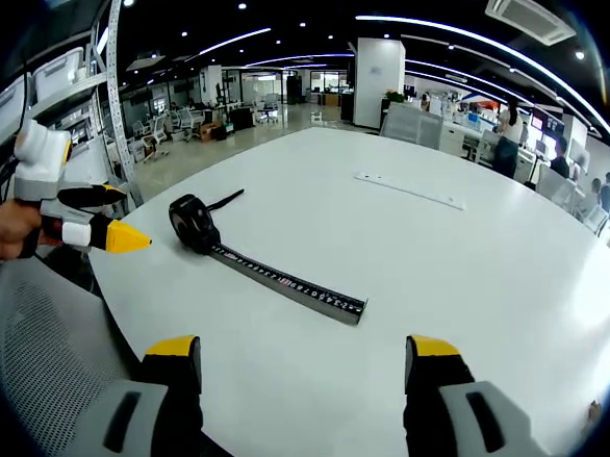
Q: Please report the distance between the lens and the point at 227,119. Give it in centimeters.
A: 434.0 cm
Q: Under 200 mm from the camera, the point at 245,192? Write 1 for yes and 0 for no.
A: 0
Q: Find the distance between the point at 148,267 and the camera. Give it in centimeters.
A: 30.2 cm
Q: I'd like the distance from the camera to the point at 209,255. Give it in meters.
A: 0.323 m
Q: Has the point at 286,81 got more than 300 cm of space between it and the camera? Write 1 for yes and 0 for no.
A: 1
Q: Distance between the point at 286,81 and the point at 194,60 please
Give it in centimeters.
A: 284.7 cm
